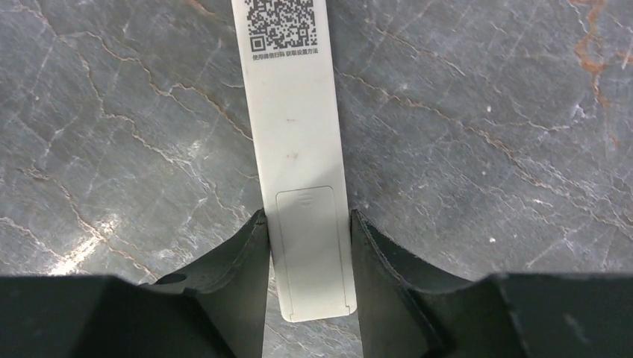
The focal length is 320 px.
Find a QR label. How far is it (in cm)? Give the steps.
Position in the image: (280, 19)
Endpoints: (247, 26), (314, 20)
Span in pixels = √((314 - 247)² + (26 - 20)²) = 67 px
True span ≈ 2.5 cm
Depth = focal length × true span / span in pixels = 320 × 2.5 / 67 = 11.9 cm
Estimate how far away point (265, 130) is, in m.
0.128
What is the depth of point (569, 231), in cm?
15.4
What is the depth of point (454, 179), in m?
0.152
